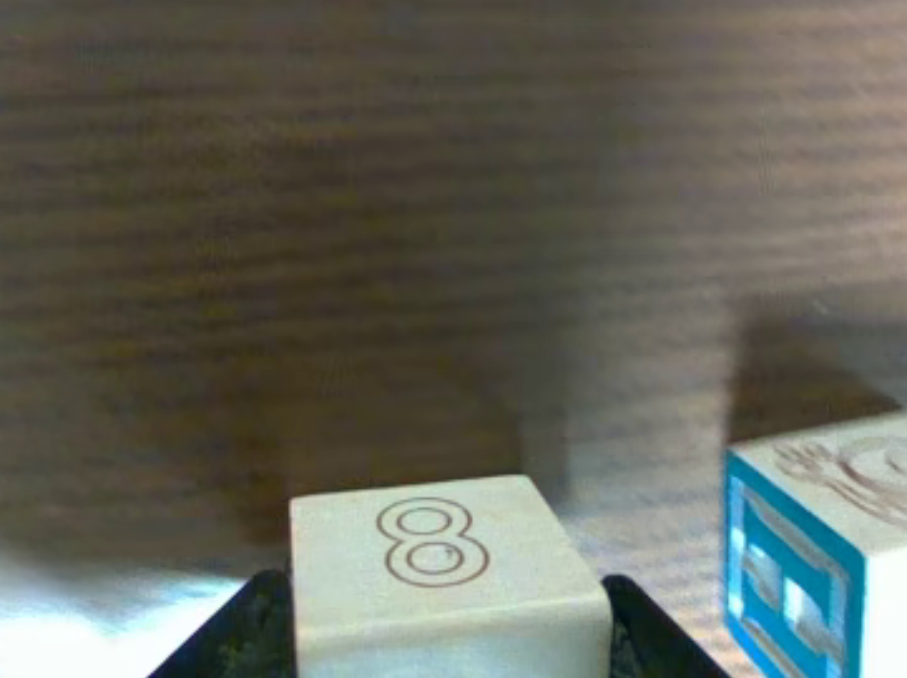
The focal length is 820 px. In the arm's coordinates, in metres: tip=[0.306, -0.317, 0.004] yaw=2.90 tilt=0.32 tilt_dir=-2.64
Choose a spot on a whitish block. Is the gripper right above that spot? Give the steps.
Whitish block: pixel (450, 629)
Where the gripper would land: (434, 617)
Offset right in the picture ~ -0.002 m
Offset up in the picture ~ 0.010 m
Picture right, in the arm's axes = (cos(yaw), sin(yaw)) = (cos(2.90), sin(2.90)) = (-0.971, 0.239)
Picture up, in the arm's axes = (-sin(yaw), cos(yaw)) = (-0.239, -0.971)
Move = offset right * picture right + offset up * picture up = -0.002 * (-0.971, 0.239) + 0.010 * (-0.239, -0.971) = (0.000, -0.010) m
Target = tip + move = (0.306, -0.317) + (0.000, -0.010) = (0.306, -0.327) m
Distance to move = sqrt(0.000**2 + (-0.010)**2) = 0.010 m
Lined up (within 0.02 m)? 0.010 < 0.02, so yes
